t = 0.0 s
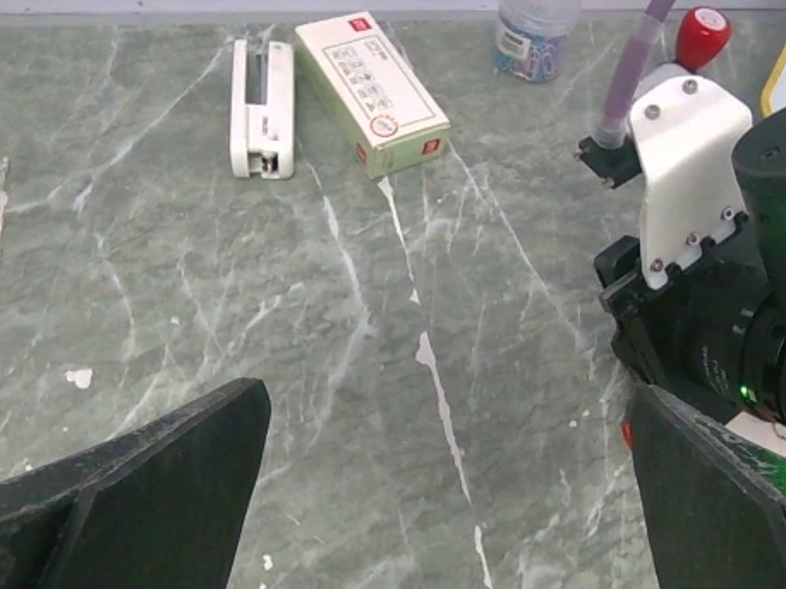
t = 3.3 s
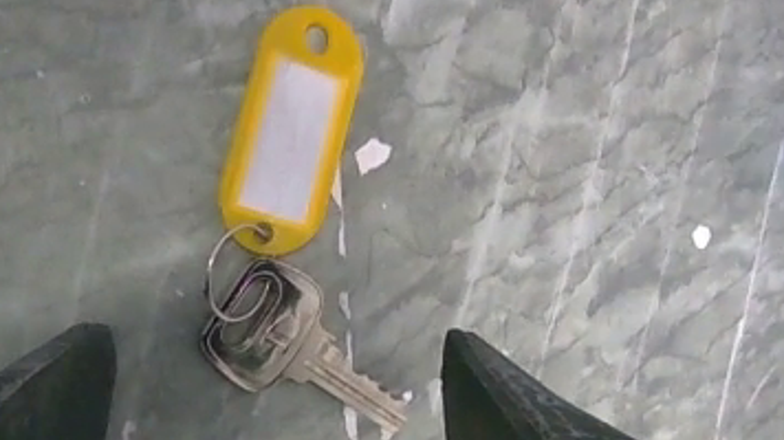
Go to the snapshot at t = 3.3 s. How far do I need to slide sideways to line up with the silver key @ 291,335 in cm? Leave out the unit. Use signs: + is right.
-0.5
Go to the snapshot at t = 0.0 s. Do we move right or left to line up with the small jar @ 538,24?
right
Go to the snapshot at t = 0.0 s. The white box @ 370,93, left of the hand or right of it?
left
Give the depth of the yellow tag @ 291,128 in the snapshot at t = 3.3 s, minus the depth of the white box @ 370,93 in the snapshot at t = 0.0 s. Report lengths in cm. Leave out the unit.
-26.1
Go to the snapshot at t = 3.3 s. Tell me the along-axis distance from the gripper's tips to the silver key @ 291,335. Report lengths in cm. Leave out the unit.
1.6
